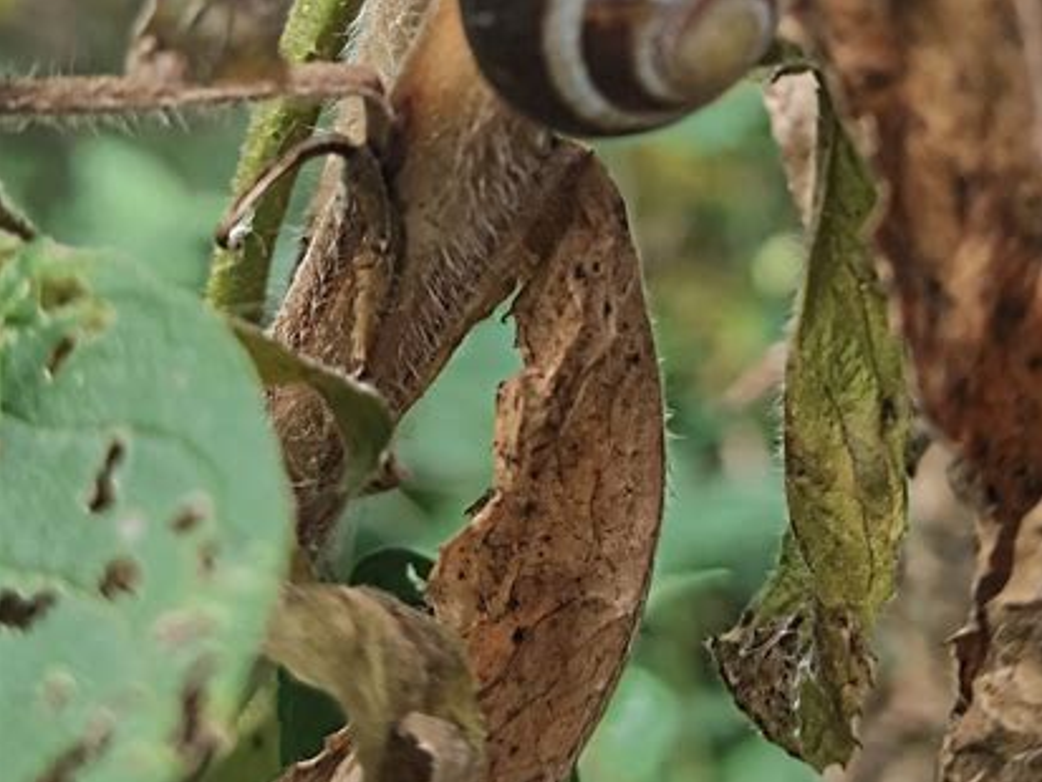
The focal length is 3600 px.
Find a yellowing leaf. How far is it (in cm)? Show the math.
Location: (828, 480)
Edge pixels: (806, 758), (823, 92)
Span in the image = √((823 − 806)² + (758 − 92)²) = 666 px
True span ≈ 3.5 cm
Depth = focal length × true span / span in the image = 3600 × 3.5 / 666 = 18.9 cm
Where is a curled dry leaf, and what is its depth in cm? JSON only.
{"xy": [485, 619], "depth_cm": 19.0}
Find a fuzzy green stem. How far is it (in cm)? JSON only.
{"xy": [288, 114], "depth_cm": 19.9}
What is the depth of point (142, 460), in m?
0.156
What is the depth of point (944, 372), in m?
0.160
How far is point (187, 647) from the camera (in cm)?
15.0
